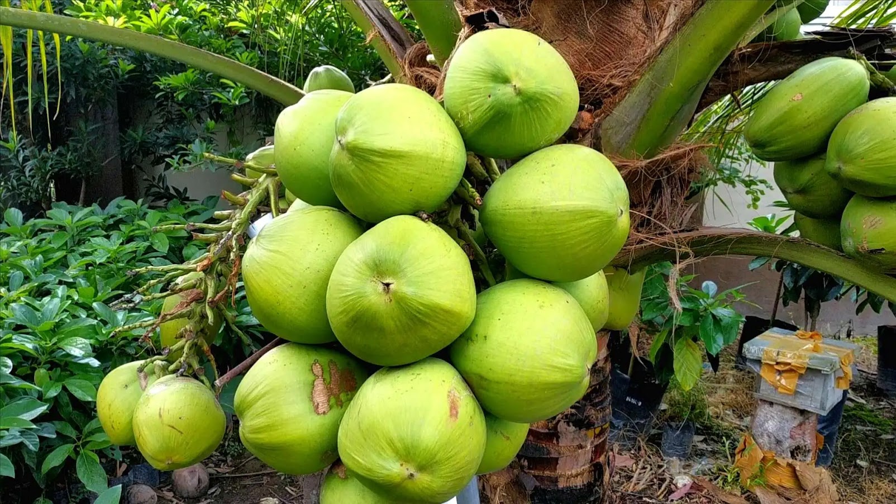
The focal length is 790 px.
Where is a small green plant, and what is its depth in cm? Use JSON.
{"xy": [686, 322], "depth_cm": 228.4}
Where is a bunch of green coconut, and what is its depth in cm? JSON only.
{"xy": [418, 283], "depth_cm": 91.4}
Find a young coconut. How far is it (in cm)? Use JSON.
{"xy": [400, 293], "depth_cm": 91.2}
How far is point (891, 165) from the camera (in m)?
1.14
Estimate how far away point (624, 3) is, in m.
1.21
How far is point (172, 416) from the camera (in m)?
1.03
